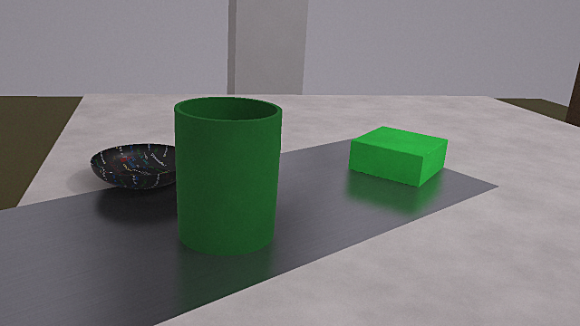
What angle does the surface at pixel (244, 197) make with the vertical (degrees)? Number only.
1

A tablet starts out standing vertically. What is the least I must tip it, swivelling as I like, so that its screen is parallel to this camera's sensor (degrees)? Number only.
19

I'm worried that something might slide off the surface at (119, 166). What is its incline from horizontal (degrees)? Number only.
31

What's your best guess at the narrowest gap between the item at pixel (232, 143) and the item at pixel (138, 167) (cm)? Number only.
5.1

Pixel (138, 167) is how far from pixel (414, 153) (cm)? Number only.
30.7

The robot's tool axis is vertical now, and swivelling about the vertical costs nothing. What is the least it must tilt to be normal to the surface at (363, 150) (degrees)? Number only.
90

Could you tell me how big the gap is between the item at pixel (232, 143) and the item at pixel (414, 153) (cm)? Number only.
14.0

